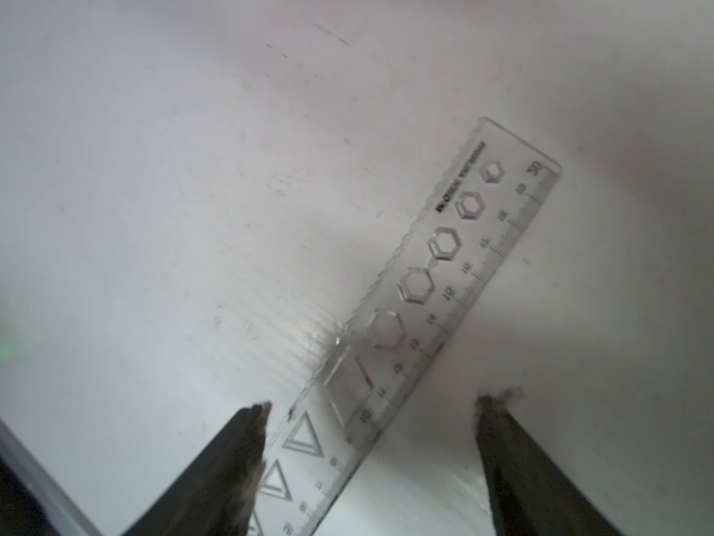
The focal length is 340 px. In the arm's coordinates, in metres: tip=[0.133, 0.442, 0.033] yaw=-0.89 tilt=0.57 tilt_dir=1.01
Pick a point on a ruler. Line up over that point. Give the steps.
Ruler: pixel (478, 213)
Spot straight below the gripper: (380, 394)
Offset right in the picture ≈ 0.033 m
Offset up in the picture ≈ 0.058 m
Picture right, in the arm's axes = (cos(yaw), sin(yaw)) = (cos(-0.89), sin(-0.89)) = (0.629, -0.777)
Picture up, in the arm's axes = (-sin(yaw), cos(yaw)) = (0.777, 0.629)
Move = offset right · picture right + offset up · picture up = 0.033 · (0.629, -0.777) + 0.058 · (0.777, 0.629) = (0.066, 0.011) m
New position = tip + move = (0.133, 0.442) + (0.066, 0.011) = (0.199, 0.453) m
Distance to move = √(0.066² + 0.011²) = 0.067 m
Lined up before moving (within 0.02 m)? 0.067 ≥ 0.02, so no
